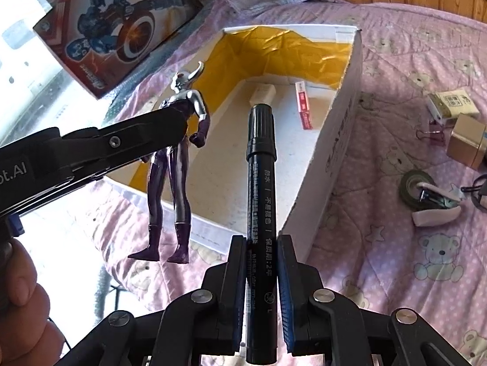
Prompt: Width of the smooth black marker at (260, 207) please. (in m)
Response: 0.013 m

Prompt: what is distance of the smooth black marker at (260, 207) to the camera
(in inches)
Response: 4.9 in

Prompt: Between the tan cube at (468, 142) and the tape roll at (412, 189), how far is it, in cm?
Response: 9.5 cm

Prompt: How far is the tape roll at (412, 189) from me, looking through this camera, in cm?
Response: 28.2 cm

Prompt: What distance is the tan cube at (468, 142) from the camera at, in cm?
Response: 25.3 cm

